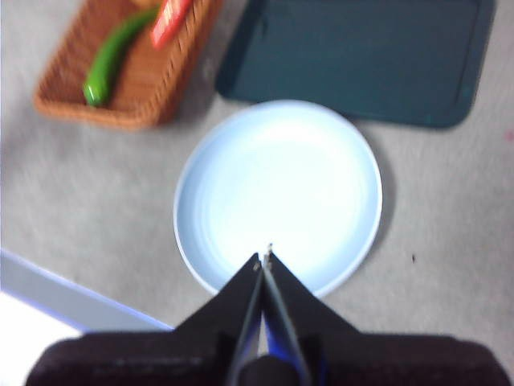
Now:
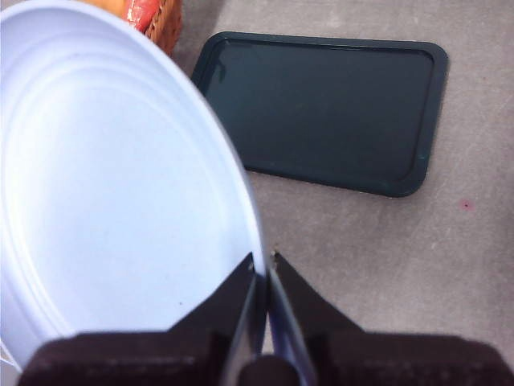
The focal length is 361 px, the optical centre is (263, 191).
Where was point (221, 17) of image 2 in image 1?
out of view
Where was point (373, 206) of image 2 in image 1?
[415, 140]
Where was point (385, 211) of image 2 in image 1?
[428, 144]
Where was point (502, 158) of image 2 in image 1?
out of view
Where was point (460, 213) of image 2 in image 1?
[505, 143]
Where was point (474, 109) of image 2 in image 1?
out of view
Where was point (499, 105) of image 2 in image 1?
out of view
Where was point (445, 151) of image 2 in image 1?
[490, 85]
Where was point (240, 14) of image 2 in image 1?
out of view
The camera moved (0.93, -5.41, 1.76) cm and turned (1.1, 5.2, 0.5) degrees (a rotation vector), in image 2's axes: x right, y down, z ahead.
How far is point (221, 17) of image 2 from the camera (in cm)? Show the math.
Match in image 1: out of view, so can't triangulate
Depth ≈ 45.9 cm
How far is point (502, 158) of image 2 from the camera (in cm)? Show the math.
Match in image 1: out of view, so can't triangulate
Depth ≈ 31.4 cm
